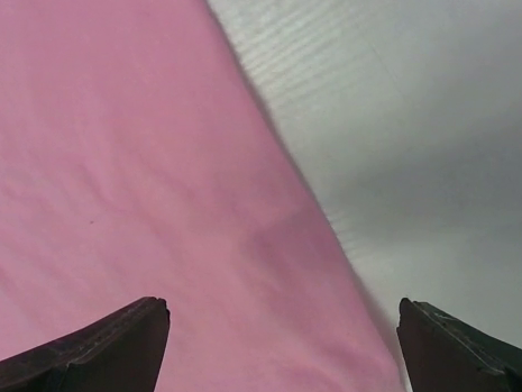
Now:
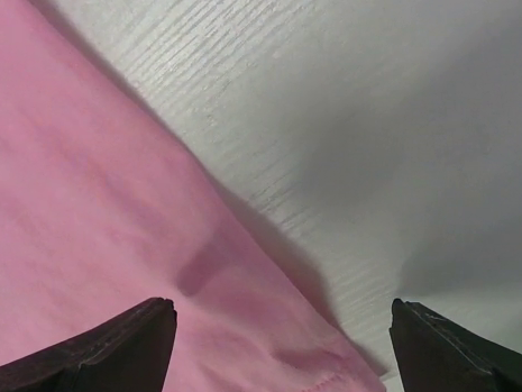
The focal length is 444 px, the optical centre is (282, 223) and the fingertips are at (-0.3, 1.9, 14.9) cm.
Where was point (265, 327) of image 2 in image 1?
[353, 376]
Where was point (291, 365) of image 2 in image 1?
out of view
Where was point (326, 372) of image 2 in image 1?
out of view
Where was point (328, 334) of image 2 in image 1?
out of view
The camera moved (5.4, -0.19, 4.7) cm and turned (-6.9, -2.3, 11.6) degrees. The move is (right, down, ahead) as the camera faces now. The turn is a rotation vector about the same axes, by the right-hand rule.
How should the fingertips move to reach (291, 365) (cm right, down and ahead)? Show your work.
In image 1: out of view, so can't triangulate
Estimated depth ≈ 17.4 cm
Right of the camera = (x − centre x) × depth ÷ focal length = (291 − 282) × 17.4 ÷ 444 = 0.4 cm
Down from the camera = (y − centre y) × depth ÷ focal length = (365 − 223) × 17.4 ÷ 444 = 5.6 cm
From the fingertips = (right, down, depth) − fingertips = (0.4, 5.6, 17.4) − (-0.3, 1.9, 14.9) = (0.7, 3.7, 2.5) cm
Is that point where the fingertips would close? no
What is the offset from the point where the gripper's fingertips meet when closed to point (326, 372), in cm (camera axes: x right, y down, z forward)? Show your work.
In image 1: out of view, so can't triangulate
Estimated depth ≈ 17.0 cm
Right of the camera = (x − centre x) × depth ÷ focal length = (326 − 282) × 17.0 ÷ 444 = 1.7 cm
Down from the camera = (y − centre y) × depth ÷ focal length = (372 − 223) × 17.0 ÷ 444 = 5.7 cm
From the fingertips = (right, down, depth) − fingertips = (1.7, 5.7, 17.0) − (-0.3, 1.9, 14.9) = (2.0, 3.8, 2.1) cm
Is that point where the fingertips would close? no
